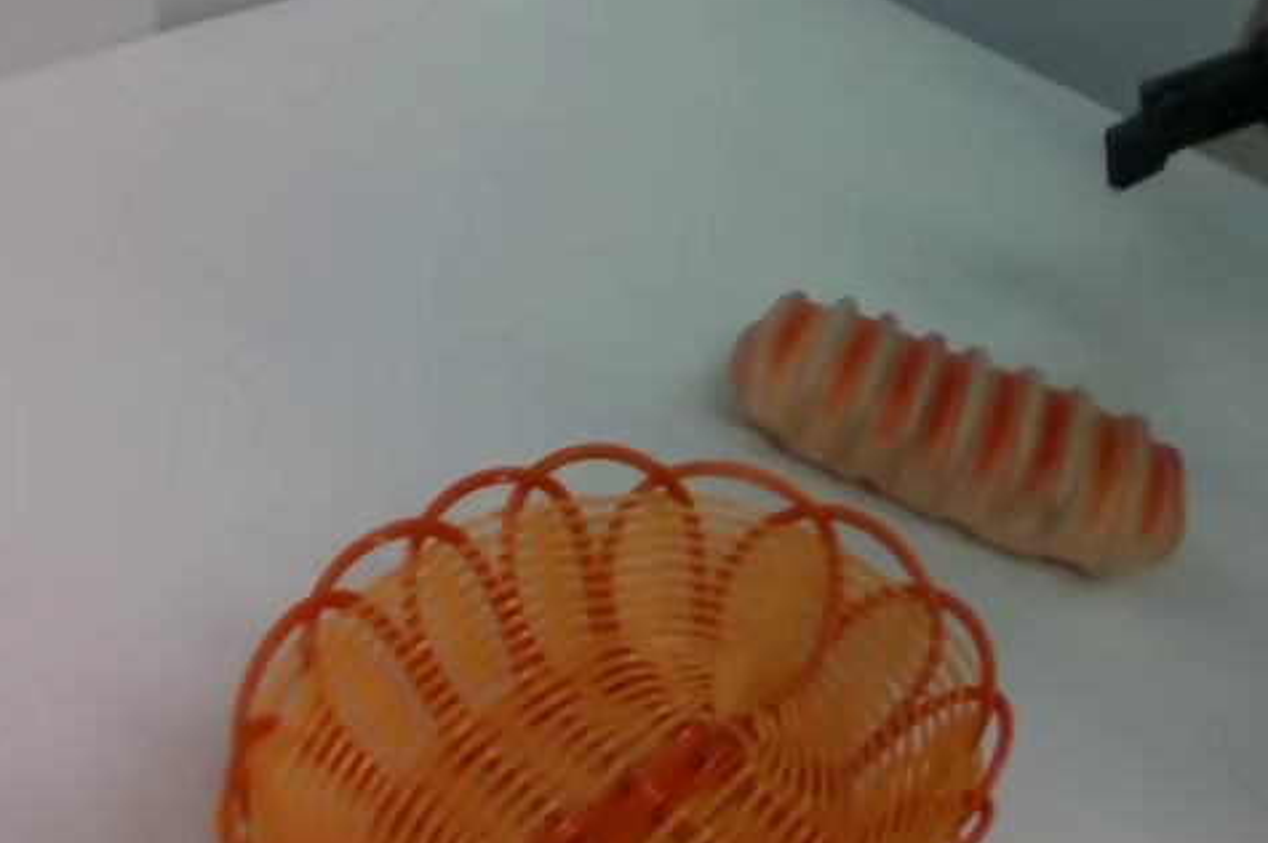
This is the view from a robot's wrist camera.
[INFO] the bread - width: 5 centimeters
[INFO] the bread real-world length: 14 centimeters
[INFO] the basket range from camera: 34 centimeters
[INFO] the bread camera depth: 46 centimeters
